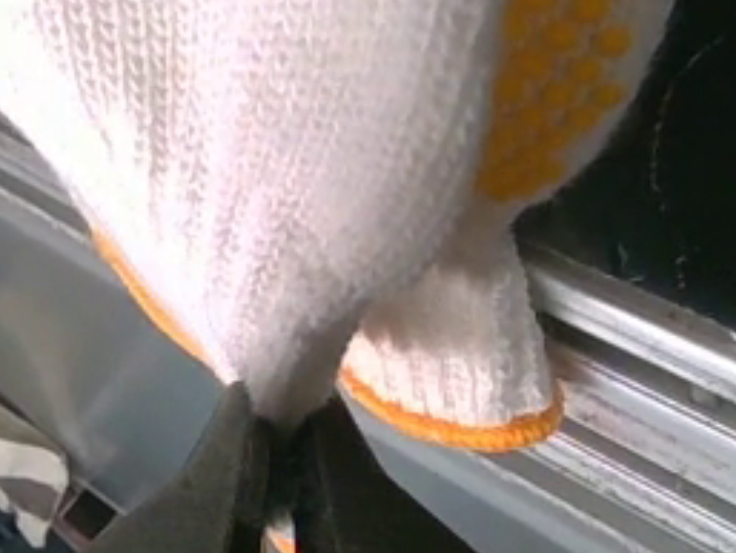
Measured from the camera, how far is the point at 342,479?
0.342ft

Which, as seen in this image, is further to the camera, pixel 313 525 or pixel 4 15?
pixel 4 15

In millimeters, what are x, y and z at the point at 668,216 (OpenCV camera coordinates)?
(33, -7, 126)

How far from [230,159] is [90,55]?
0.018 metres

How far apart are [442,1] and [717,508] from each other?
0.113 metres

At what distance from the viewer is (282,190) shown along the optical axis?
11.7 cm

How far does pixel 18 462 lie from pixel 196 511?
641 mm

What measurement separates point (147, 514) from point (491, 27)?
0.170ft

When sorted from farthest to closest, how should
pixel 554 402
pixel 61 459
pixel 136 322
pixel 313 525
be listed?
pixel 61 459 → pixel 136 322 → pixel 554 402 → pixel 313 525

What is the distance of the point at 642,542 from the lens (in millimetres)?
201

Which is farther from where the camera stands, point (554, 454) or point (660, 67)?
point (554, 454)

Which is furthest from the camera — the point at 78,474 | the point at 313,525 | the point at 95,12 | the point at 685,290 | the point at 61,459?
the point at 78,474

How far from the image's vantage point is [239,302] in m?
0.126

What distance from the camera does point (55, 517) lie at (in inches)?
30.13

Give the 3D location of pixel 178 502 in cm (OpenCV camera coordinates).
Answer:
(-1.6, 2.0, 9.7)

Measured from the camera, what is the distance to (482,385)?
0.163 m

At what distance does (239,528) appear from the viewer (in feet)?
0.304

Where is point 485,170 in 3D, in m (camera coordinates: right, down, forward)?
(0.012, -0.011, 0.118)

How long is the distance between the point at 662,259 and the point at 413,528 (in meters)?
0.056

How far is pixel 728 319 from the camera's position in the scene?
0.444ft

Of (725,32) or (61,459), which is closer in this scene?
(725,32)

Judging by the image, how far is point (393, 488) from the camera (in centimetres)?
10.4
